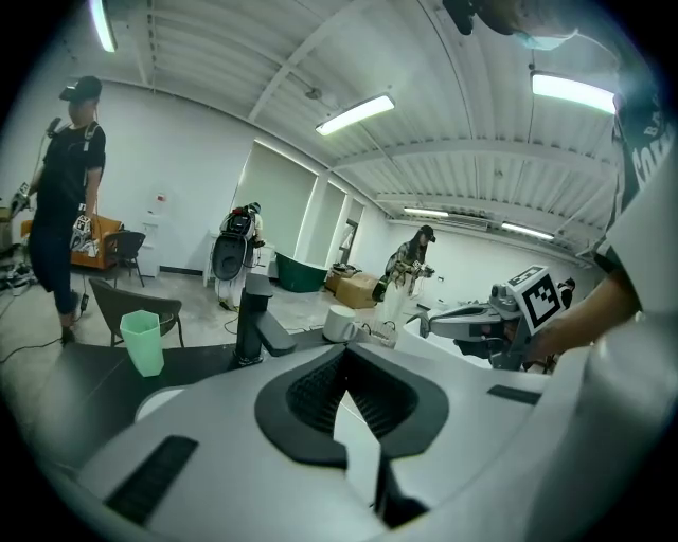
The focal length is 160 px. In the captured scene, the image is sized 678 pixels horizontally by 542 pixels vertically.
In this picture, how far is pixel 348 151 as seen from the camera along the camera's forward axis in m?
2.710

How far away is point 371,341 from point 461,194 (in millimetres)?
3706

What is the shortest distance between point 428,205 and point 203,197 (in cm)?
487.1

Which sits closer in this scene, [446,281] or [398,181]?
[398,181]

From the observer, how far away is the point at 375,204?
15.794 feet

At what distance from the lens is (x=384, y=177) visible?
328.4 cm

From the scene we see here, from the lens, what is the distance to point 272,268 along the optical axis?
3016mm

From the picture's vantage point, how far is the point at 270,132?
2.125 metres

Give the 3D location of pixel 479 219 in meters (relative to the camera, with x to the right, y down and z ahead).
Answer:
(3.366, -1.134, 3.087)

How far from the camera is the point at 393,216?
5085 mm

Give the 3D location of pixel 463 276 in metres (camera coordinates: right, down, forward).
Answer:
(3.370, 0.293, 3.763)

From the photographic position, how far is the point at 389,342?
131.9 centimetres

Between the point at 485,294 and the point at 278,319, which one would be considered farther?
the point at 485,294

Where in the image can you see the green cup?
(143, 342)

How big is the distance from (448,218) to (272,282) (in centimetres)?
473.4

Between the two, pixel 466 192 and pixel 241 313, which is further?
pixel 466 192

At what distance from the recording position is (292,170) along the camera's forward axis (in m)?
2.932

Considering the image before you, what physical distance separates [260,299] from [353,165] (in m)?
3.309
